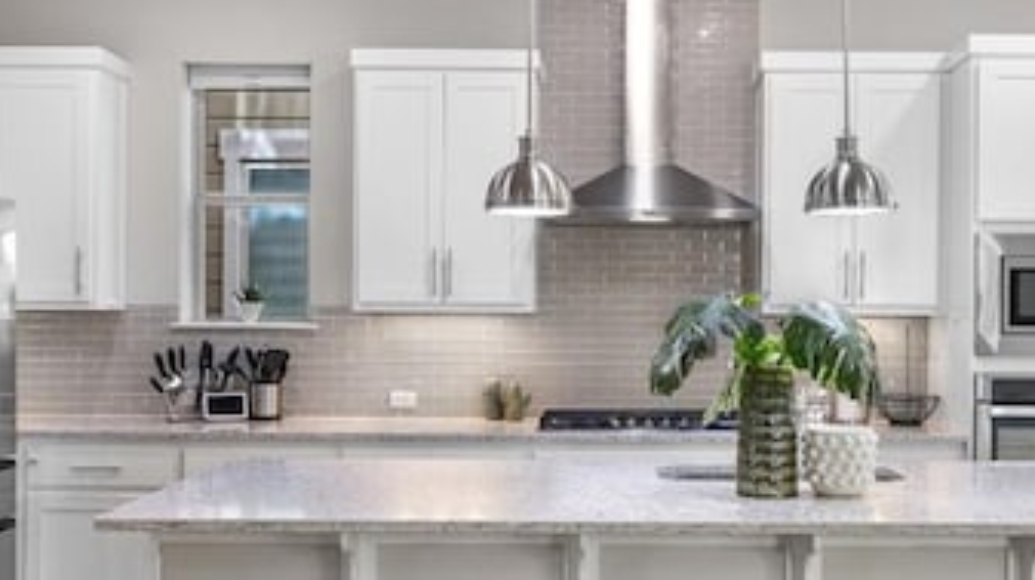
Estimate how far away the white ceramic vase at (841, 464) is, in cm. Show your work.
Edges: (803, 460), (878, 460)
Physical size ~ 18.3 cm
Size in the image = 878 - 803 = 75 px
Focal length ~ 1410 px
Distance from the camera = focal length * physical size / size in the image = 1410 * 18.3 / 75 = 344.0 cm
